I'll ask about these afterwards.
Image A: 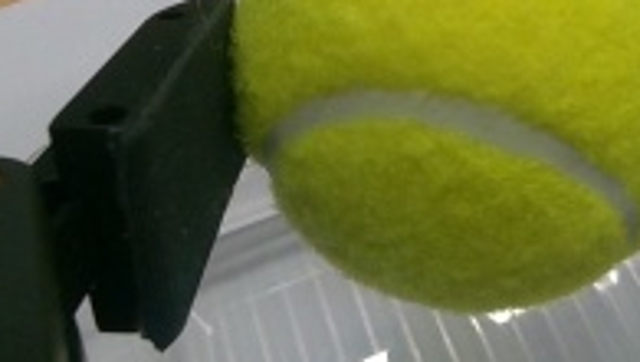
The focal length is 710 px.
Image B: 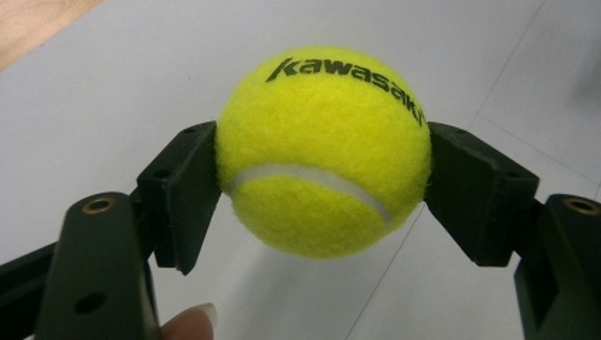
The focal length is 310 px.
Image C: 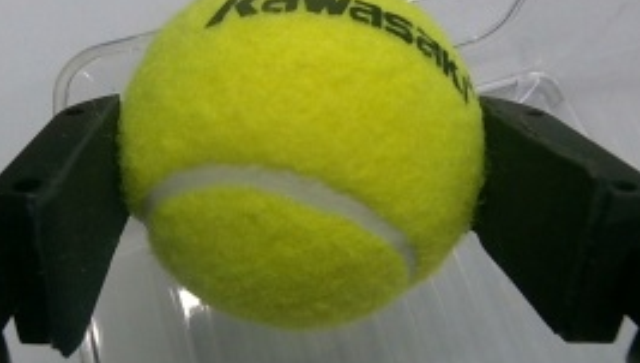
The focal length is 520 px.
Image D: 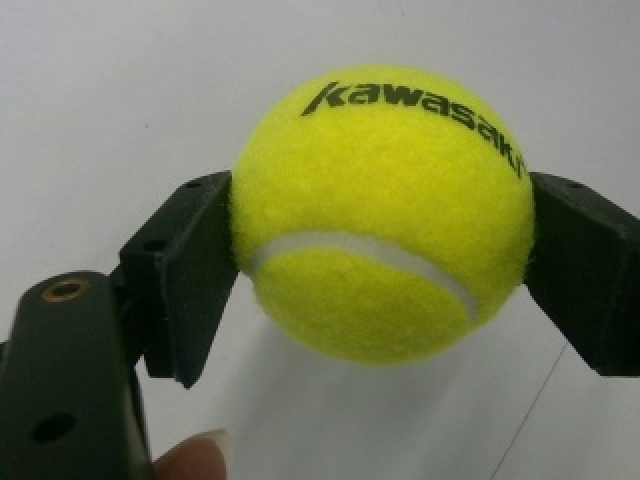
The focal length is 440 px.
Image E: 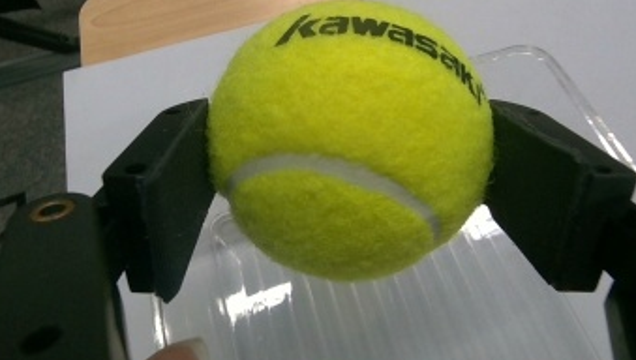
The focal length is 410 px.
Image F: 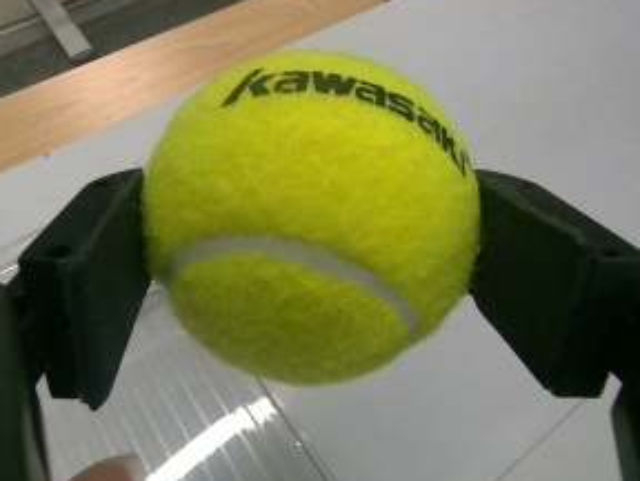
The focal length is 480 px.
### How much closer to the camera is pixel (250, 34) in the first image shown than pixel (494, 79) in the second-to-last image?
14.1 centimeters

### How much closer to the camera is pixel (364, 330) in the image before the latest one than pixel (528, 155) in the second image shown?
3.3 centimeters

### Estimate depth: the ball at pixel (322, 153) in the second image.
8.2 centimeters

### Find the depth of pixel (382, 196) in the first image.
9.0 centimeters

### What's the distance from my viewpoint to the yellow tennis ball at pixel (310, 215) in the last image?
8.2 centimeters

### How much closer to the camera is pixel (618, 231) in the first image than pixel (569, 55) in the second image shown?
16.7 centimeters

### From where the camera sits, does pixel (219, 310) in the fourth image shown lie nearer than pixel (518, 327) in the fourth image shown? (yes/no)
yes

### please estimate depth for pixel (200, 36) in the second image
24.4 centimeters

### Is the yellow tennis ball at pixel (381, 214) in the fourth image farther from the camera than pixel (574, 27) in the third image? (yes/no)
no

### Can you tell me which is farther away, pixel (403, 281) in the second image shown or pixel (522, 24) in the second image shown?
pixel (522, 24) in the second image shown

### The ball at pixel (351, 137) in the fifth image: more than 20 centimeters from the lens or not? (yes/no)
no

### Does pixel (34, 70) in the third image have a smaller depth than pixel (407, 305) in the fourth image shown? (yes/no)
no

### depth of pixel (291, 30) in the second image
25.0 centimeters

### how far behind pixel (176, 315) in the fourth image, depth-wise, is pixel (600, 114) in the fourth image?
10.9 centimeters

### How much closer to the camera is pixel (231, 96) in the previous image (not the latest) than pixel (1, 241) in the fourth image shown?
7.7 centimeters

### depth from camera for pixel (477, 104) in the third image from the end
9.3 centimeters

